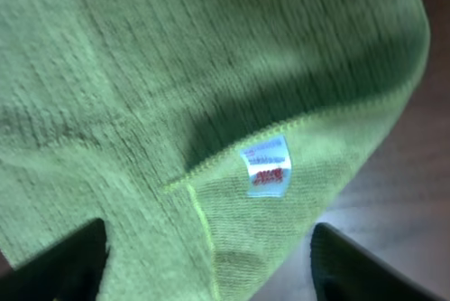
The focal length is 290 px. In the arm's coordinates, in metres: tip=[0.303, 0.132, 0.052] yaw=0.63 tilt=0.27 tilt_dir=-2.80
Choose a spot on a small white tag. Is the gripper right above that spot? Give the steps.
Small white tag: at (266, 156)
Spot straight below the gripper: (239, 165)
Offset right in the image ≈ 0.013 m
Offset up in the image ≈ 0.006 m
Image right, in the arm's axes = (cos(yaw), sin(yaw)) = (cos(0.63), sin(0.63)) = (0.808, 0.589)
Image up, in the arm's axes = (-sin(yaw), cos(yaw)) = (-0.589, 0.808)
Move = offset right × image right + offset up × image up = 0.013 × (0.808, 0.589) + 0.006 × (-0.589, 0.808) = (0.007, 0.013) m
New position = tip + move = (0.303, 0.132) + (0.007, 0.013) = (0.310, 0.145) m
Distance to move = √(0.007² + 0.013²) = 0.015 m
Lined up (within 0.02 m)? 0.015 < 0.02, so yes
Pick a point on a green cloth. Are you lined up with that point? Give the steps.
Green cloth: at (107, 79)
Spot straight below the gripper: (239, 165)
Offset right in the image ≈ -0.071 m
Offset up in the image ≈ 0.040 m
Image right, in the arm's axes = (cos(yaw), sin(yaw)) = (cos(0.63), sin(0.63)) = (0.808, 0.589)
Image up, in the arm's axes = (-sin(yaw), cos(yaw)) = (-0.589, 0.808)
Move = offset right × image right + offset up × image up = -0.071 × (0.808, 0.589) + 0.040 × (-0.589, 0.808) = (-0.081, -0.009) m
New position = tip + move = (0.303, 0.132) + (-0.081, -0.009) = (0.222, 0.123) m
Distance to move = √((-0.081)² + (-0.009)²) = 0.081 m
Lined up (within 0.02 m)? 0.081 ≥ 0.02, so no
